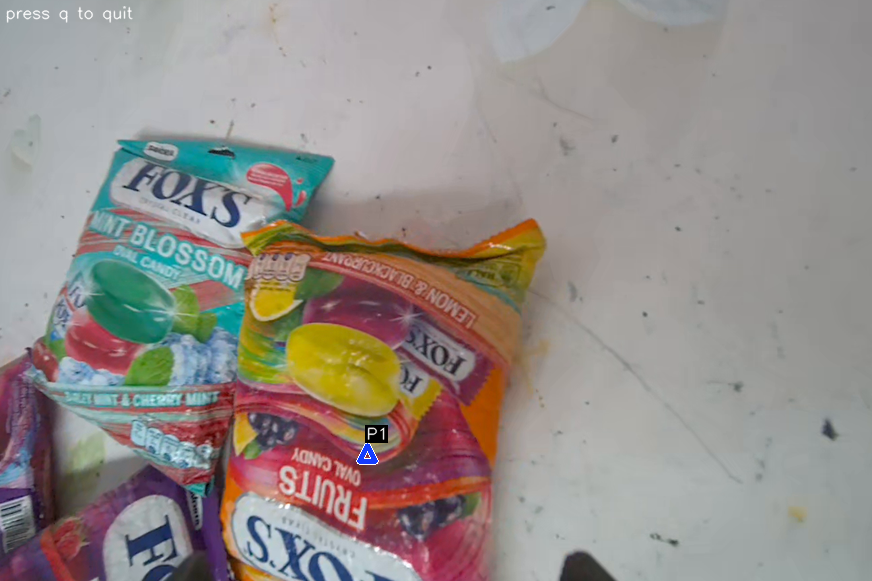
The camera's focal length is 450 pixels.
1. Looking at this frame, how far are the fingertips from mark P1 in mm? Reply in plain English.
The separation between the fingertips and mark P1 measures 71 millimeters.
